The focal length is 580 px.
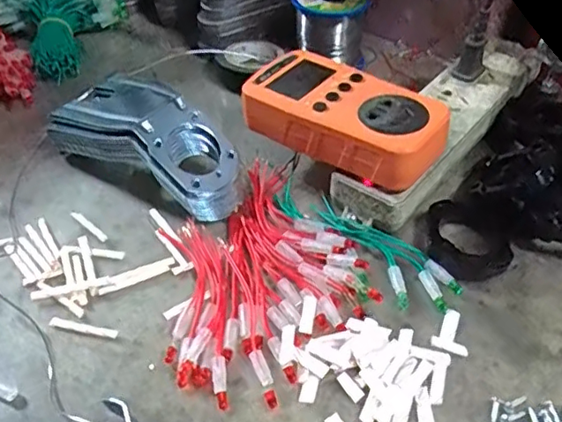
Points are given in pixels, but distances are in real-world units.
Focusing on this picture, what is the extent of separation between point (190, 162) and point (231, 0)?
171mm

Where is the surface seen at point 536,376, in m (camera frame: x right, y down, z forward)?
(0.134, 0.087, 0.306)

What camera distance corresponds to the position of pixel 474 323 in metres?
0.328

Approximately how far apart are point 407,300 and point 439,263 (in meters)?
0.035

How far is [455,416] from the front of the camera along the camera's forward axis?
0.951 feet

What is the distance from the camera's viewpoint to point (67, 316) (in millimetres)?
335

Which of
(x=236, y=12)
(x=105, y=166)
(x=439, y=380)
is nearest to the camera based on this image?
(x=439, y=380)

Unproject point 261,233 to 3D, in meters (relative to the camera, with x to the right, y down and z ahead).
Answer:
(-0.012, 0.014, 0.368)

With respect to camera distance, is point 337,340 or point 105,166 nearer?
point 337,340

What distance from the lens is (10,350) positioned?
31.9 centimetres

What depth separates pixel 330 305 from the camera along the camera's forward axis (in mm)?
327

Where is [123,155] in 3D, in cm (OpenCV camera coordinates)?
(-10.4, -3.6, 38.5)

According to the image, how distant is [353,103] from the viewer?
0.359 metres

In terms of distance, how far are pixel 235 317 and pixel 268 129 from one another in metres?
0.126

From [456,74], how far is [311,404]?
0.879ft

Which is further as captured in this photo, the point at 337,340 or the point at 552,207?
the point at 552,207

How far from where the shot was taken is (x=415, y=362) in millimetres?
306

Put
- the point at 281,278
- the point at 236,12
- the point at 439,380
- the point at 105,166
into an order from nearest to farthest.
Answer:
1. the point at 439,380
2. the point at 281,278
3. the point at 105,166
4. the point at 236,12

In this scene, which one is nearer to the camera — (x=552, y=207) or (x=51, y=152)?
(x=552, y=207)

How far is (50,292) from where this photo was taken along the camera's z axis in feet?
1.118

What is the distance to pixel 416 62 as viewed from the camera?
0.509m

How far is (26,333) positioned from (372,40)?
0.367 meters

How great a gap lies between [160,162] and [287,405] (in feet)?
0.555
